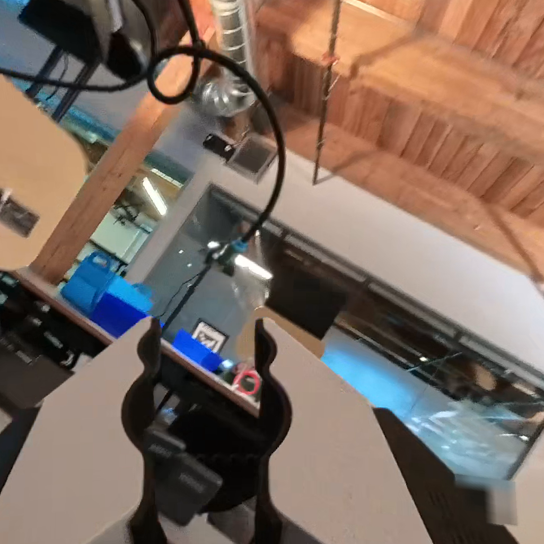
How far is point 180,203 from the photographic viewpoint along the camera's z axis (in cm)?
447.9

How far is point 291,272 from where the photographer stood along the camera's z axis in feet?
5.744

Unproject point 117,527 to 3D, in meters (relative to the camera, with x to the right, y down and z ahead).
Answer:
(-0.025, 0.041, 0.059)

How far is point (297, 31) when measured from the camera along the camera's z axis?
3369 mm

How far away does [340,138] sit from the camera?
4504mm

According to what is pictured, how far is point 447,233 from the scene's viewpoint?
4258 millimetres

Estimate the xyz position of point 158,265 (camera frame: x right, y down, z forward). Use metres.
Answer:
(-1.190, -0.029, 4.341)

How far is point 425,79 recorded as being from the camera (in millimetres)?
3193

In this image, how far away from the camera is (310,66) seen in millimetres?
4089

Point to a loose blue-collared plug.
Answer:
(237, 247)

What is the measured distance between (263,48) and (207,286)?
2113mm

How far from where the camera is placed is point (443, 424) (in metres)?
3.804
